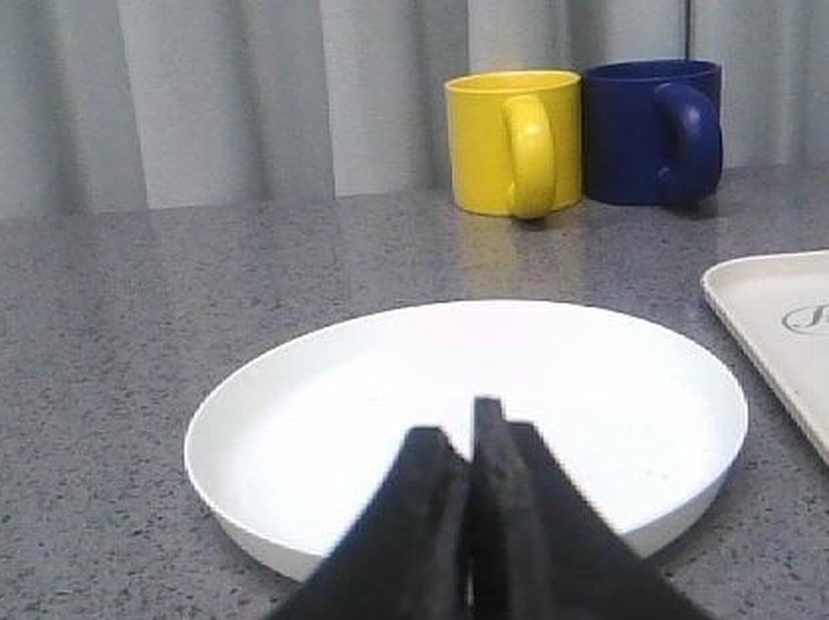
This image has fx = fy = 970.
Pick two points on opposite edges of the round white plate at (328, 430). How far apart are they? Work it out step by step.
True size ≈ 18.0 cm
Opposite edges: (186, 453), (748, 415)
Apparent size = √((748 - 186)² + (453 - 415)²) = 563 px
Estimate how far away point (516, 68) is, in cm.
68.4
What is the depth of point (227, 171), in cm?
71.3
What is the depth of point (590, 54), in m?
0.697
